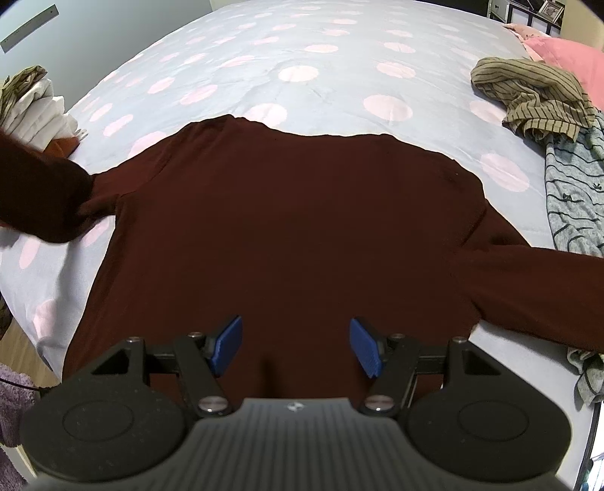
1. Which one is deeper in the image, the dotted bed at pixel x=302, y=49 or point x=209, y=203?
dotted bed at pixel x=302, y=49
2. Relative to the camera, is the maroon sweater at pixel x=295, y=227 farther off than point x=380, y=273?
Yep
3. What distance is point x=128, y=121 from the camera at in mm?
445
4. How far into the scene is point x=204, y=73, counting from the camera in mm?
494
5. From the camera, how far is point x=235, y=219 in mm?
264
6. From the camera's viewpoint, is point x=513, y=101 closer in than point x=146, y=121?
Yep
